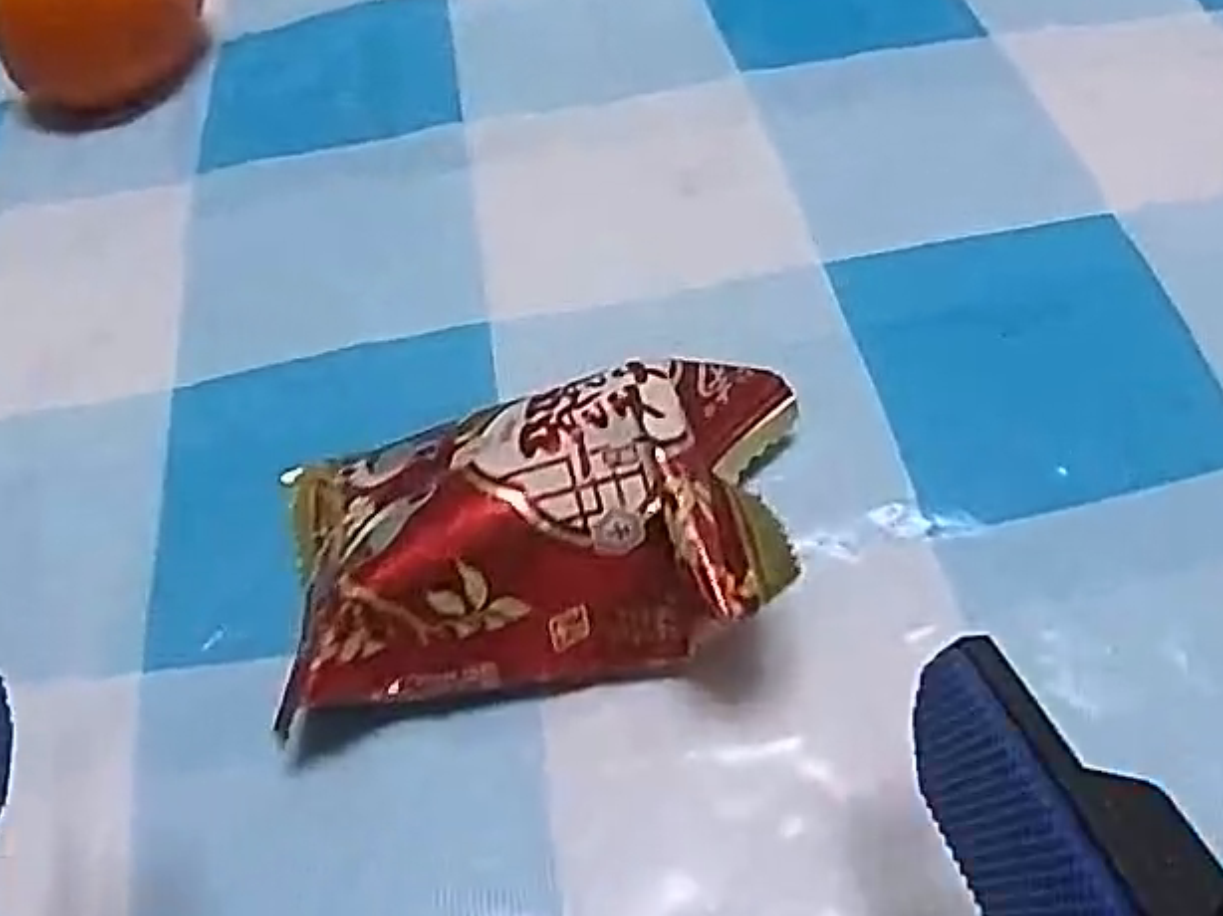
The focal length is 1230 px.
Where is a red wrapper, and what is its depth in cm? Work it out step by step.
Position in the image: (546, 542)
Opposite edges: (511, 403), (556, 688)
Apparent size = √((556 − 511)² + (688 − 403)²) = 289 px
Real size ≈ 3.6 cm
Distance = focal length × real size / apparent size = 1230 × 3.6 / 289 = 15.3 cm
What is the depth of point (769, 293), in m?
0.196
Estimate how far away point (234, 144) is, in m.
0.252
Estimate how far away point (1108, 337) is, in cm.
17.6
